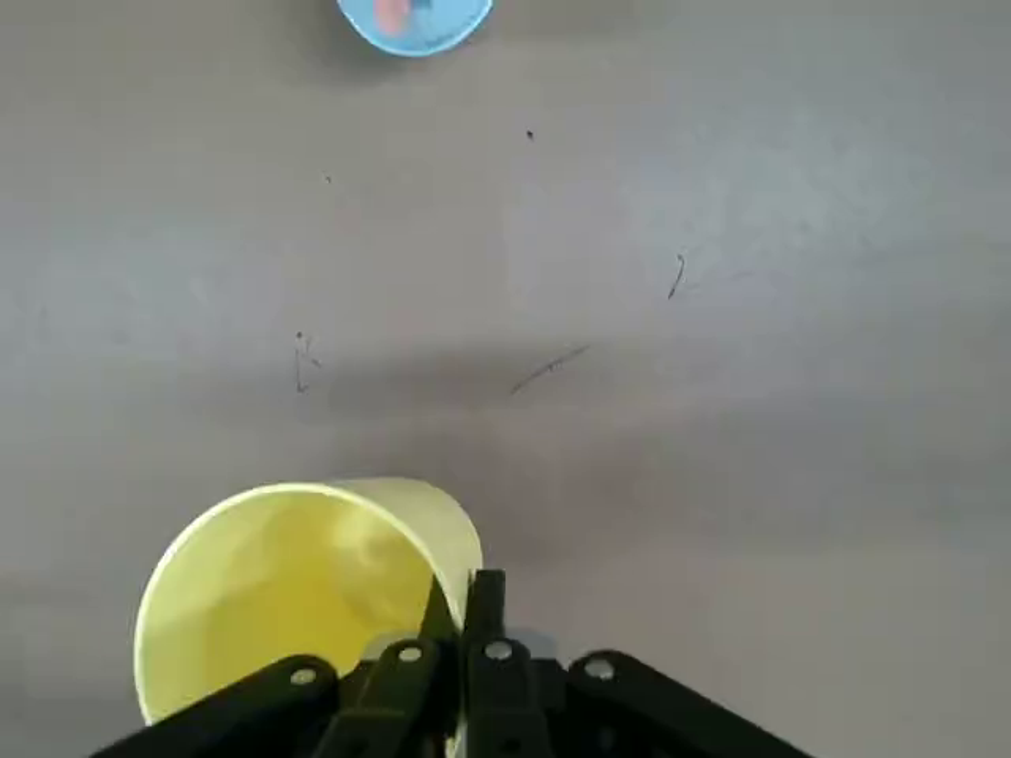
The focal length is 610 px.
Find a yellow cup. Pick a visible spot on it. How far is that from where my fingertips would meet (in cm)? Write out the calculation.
Where the fingertips would meet: pixel (474, 596), depth ≈ 15.6 cm
Yellow cup: pixel (302, 608), depth ≈ 18.7 cm
Ahead = object depth - fingertip depth = 18.7 - 15.6 = 3.1 cm
Right of the fingertips ≈ -5.4 cm
Down from the fingertips ≈ 1.5 cm
Total distance = √(ahead² + right² + down²) = √(3.1² + (-5.4)² + 1.5²) = 6.4 cm
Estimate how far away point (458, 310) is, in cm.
30.6
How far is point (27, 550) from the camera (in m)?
0.368
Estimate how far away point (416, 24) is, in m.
0.277
